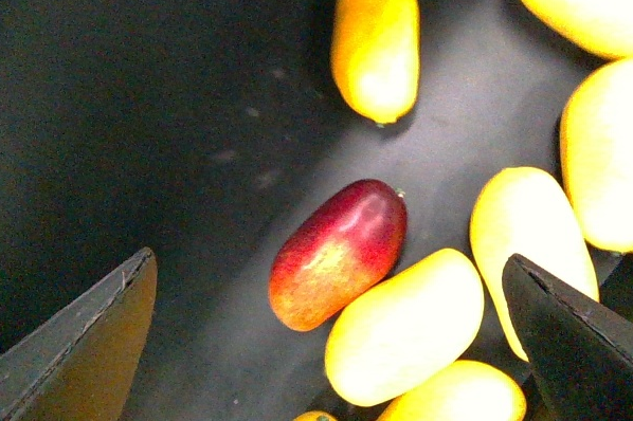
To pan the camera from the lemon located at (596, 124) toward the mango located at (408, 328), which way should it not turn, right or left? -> right
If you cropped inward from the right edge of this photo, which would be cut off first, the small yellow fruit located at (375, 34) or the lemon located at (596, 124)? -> the lemon
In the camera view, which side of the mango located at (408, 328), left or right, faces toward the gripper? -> left
